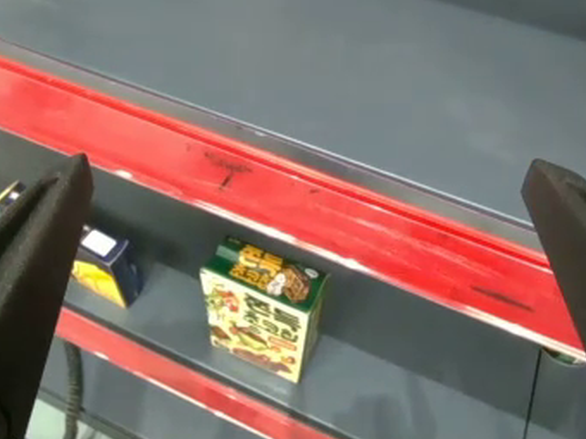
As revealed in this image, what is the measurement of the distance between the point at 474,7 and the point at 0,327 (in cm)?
33.3

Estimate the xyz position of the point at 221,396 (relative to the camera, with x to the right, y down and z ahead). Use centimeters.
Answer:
(-7.5, 18.8, 61.3)

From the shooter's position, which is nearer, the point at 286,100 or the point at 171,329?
the point at 286,100

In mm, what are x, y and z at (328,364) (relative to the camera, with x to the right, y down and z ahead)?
(38, 152, 609)

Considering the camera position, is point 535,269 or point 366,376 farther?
point 366,376

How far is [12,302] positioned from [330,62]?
0.825 feet

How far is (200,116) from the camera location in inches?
11.03

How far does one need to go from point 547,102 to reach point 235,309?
358 mm

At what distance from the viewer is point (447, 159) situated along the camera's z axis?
0.273 m

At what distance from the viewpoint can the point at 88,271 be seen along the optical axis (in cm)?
61.8

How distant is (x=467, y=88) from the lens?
11.86 inches

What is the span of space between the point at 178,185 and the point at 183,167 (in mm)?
11

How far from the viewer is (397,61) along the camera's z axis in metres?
0.310

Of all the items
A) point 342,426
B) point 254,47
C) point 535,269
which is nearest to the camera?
point 535,269

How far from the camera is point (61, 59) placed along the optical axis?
0.295 meters

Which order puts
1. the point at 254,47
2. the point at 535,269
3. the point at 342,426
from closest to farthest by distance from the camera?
1. the point at 535,269
2. the point at 254,47
3. the point at 342,426

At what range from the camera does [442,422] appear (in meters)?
0.578

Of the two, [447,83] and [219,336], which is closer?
[447,83]

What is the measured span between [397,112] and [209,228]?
44.7 cm

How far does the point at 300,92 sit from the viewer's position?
29.4 cm

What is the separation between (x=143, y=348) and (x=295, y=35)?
17.04 inches

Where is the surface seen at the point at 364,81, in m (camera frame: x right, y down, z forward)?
(0.038, -0.073, 0.300)

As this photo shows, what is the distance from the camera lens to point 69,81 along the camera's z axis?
11.59 inches
